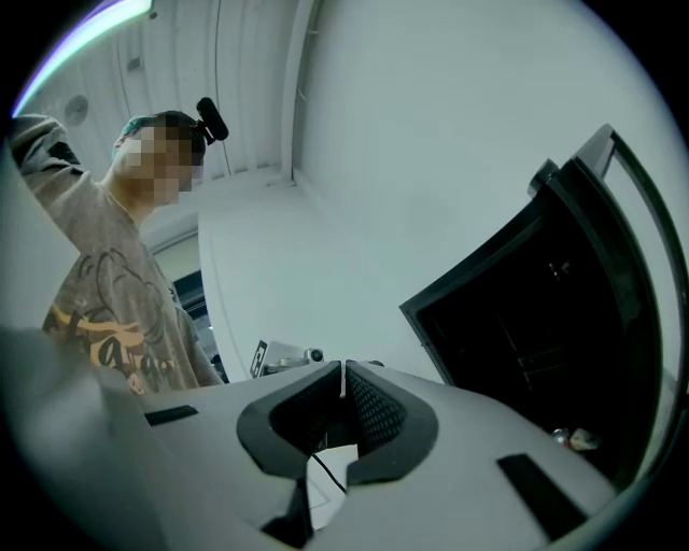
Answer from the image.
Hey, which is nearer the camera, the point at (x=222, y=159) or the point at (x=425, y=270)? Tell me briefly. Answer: Looks like the point at (x=425, y=270).
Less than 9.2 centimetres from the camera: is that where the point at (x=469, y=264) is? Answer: nope
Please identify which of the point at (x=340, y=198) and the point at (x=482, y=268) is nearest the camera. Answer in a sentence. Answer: It's the point at (x=482, y=268).
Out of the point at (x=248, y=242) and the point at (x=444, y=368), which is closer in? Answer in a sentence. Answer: The point at (x=444, y=368) is closest.
